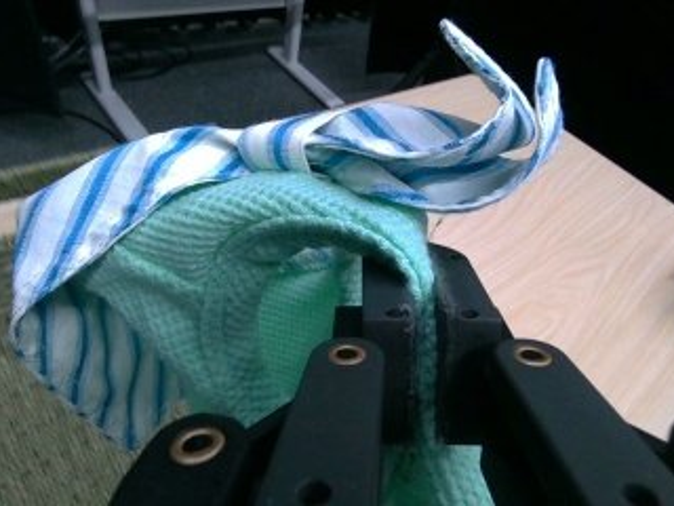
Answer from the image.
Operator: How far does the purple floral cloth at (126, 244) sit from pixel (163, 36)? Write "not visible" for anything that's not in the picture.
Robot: not visible
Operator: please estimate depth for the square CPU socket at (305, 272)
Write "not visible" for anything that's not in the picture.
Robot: not visible
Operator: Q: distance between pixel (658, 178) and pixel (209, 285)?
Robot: 142.3cm
